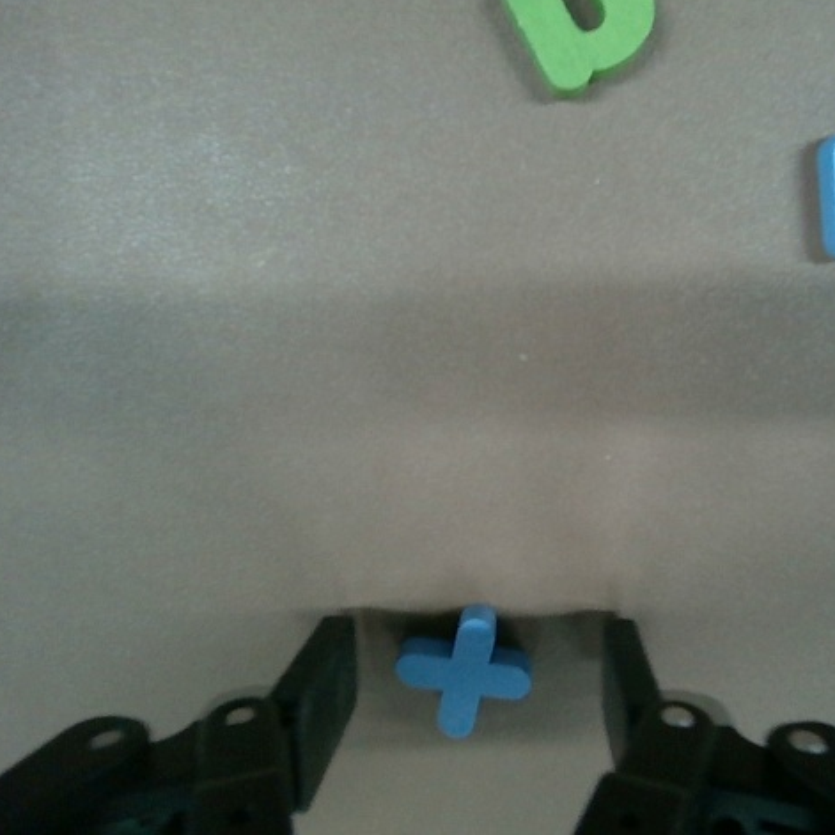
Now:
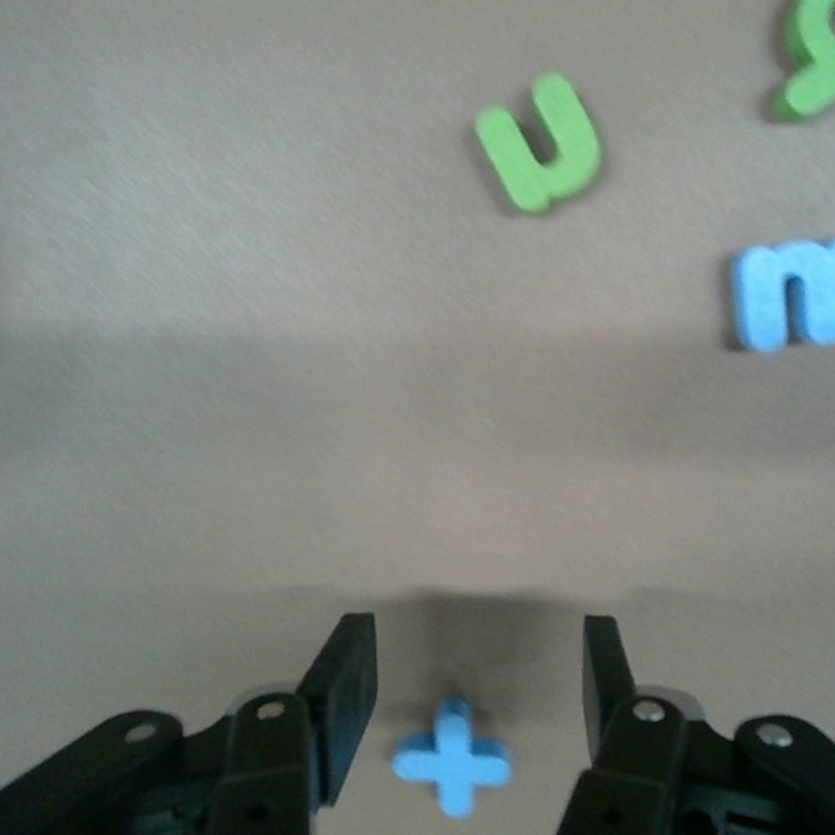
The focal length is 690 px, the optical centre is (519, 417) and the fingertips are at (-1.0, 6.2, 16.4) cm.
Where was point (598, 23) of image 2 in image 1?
out of view
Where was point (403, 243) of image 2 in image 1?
[414, 140]
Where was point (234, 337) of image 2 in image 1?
[215, 273]
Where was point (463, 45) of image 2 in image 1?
out of view
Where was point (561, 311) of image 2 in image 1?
[607, 218]
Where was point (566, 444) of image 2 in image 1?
[614, 380]
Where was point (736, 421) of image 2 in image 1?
[820, 348]
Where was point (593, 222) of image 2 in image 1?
[645, 104]
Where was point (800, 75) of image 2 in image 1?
out of view
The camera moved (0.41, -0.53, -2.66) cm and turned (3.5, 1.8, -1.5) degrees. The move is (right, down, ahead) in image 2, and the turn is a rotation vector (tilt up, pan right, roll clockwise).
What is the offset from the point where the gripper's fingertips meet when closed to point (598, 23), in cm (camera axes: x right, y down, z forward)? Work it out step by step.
Same point in image 1: out of view, so can't triangulate
Depth ≈ 15.5 cm
Right of the camera = (x − centre x) × depth ÷ focal length = (598 − 519) × 15.5 ÷ 690 = 1.8 cm
Down from the camera = (y − centre y) × depth ÷ focal length = (23 − 417) × 15.5 ÷ 690 = -8.9 cm
From the fingertips = (right, down, depth) − fingertips = (1.8, -8.9, 15.5) − (-1.0, 6.2, 16.4) = (2.8, -15.1, -0.9) cm
Is that point where the fingertips would close? no
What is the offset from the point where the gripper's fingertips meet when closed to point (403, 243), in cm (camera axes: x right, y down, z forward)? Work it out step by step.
Same point in image 1: (414, 140)
Lens distortion: small
With the camera's turn undone = (414, 140) rotated by (-3.5, -1.8, 1.5) degrees = (401, 184)
Parallax in y = 184 − 243 = -59 px
Pixels from centre = 184 − 417 = -233 px
Depth = (focal length × move down − pixels from centre × move ahead) ÷ parallax = (690 × (-0.53) − (-233) × (-2.66)) ÷ (-59) = (-365.7 − 619.78) ÷ (-59) = -985.48 ÷ (-59) = 16.7 cm
Right of the camera = (x − centre x) × depth ÷ focal length = (403 − 519) × 16.7 ÷ 690 = -2.8 cm
Down from the camera = (y − centre y) × depth ÷ focal length = (243 − 417) × 16.7 ÷ 690 = -4.2 cm
From the fingertips = (right, down, depth) − fingertips = (-2.8, -4.2, 16.7) − (-1.0, 6.2, 16.4) = (-1.8, -10.4, 0.3) cm
Is that point where the fingertips would close? no
